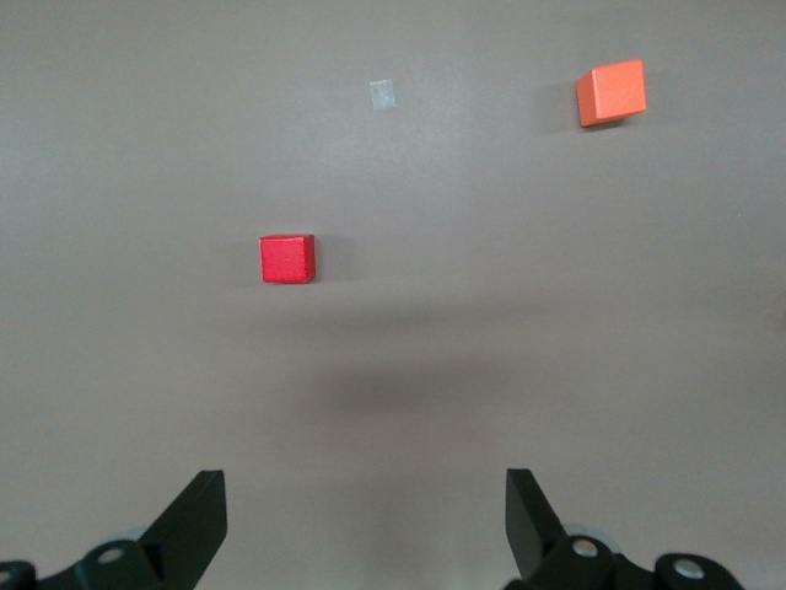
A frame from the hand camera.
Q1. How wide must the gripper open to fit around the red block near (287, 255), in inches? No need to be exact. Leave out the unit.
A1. 2

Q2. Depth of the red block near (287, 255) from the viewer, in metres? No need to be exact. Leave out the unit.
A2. 0.51

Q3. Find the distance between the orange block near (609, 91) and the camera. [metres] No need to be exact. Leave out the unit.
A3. 0.47

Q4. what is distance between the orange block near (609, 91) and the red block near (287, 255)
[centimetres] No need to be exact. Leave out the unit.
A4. 37

